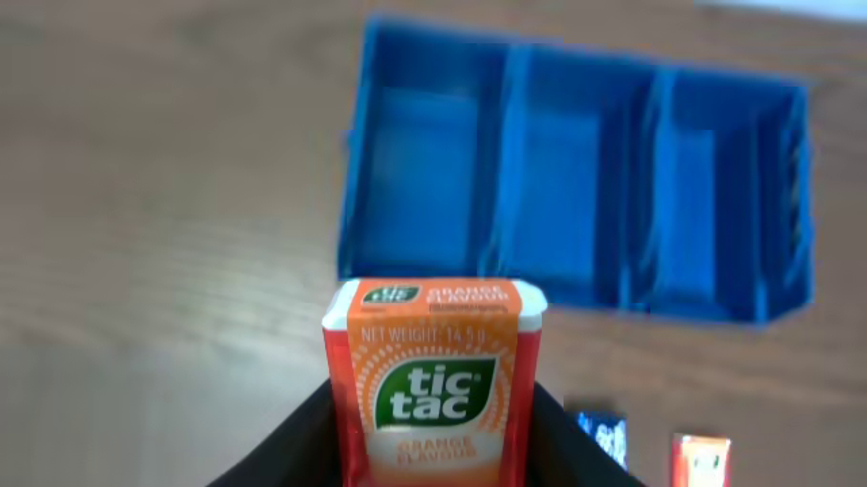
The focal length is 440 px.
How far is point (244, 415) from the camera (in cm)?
30.3
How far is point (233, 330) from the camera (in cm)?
31.1
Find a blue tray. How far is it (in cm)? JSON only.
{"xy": [568, 287], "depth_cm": 32.8}
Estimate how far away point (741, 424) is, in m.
0.340
